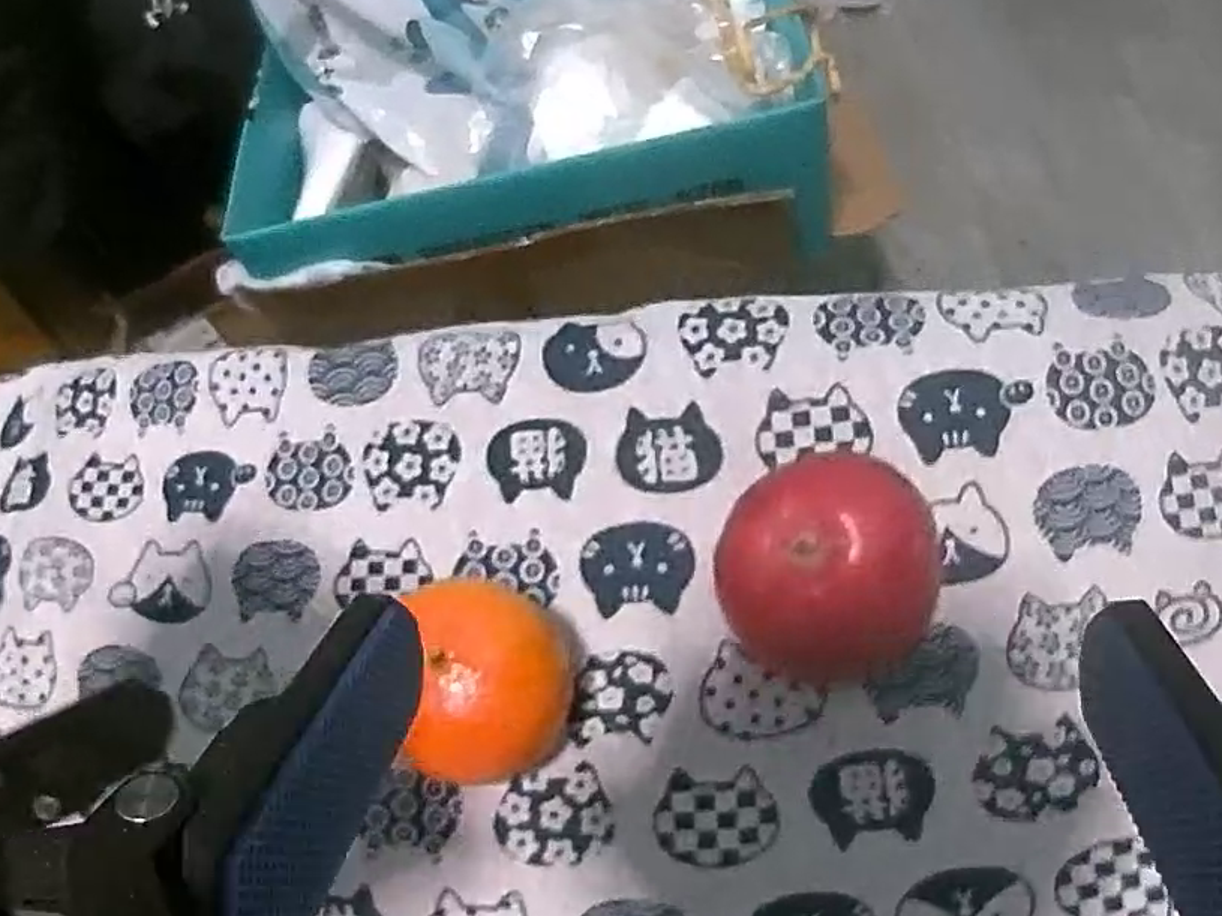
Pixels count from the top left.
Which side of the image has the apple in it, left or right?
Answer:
Right.
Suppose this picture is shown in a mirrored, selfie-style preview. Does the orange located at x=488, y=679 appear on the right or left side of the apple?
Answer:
Right.
